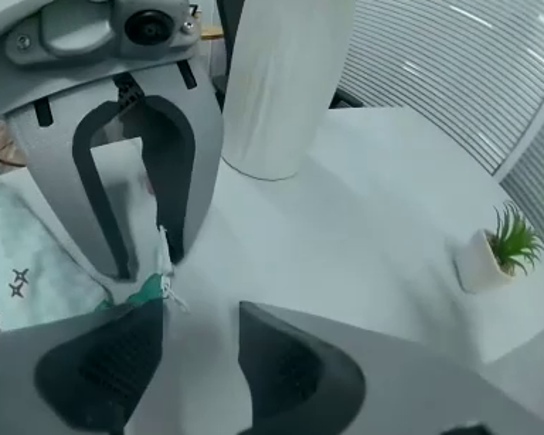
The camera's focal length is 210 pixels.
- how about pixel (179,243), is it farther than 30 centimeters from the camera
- no
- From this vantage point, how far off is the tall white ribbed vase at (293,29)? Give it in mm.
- about 111 millimeters
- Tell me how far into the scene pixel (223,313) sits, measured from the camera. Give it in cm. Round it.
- about 12 centimeters
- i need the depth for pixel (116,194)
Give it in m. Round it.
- about 0.14 meters
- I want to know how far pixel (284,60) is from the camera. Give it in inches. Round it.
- about 5 inches
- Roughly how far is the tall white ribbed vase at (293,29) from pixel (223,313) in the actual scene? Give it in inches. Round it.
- about 7 inches
